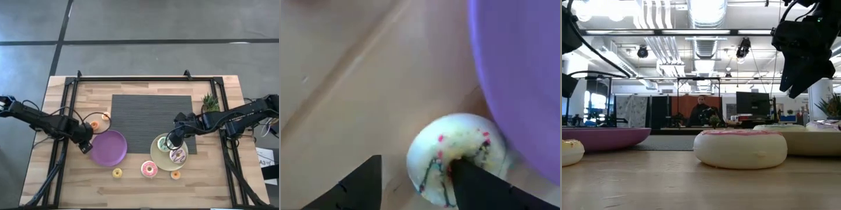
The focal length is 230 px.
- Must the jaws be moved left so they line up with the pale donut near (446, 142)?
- no
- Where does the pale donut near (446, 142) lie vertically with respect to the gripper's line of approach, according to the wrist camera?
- 1.2 cm up
